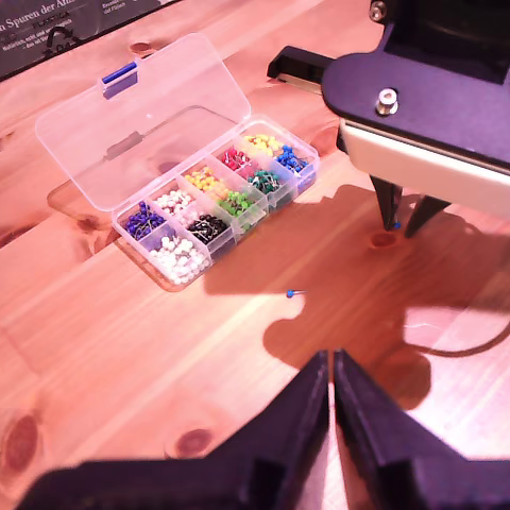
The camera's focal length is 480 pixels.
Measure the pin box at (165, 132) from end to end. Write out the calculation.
True size ≈ 13.1 cm
Opposite edges: (115, 72), (248, 230)
Size in the image = sqrt((248 - 115)^2 + (230 - 72)^2) = 207 px
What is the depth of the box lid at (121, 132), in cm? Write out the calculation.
True size ≈ 13.0 cm
Opposite edges: (65, 171), (222, 63)
Size in the image = sqrt((222 - 65)^2 + (171 - 63)^2) = 191 px
Depth = focal length * true size / size in the image = 480 * 13.0 / 191 = 32.7 cm
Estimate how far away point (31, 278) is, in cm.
28.8
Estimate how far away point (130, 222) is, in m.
0.30
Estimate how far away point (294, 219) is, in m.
0.31
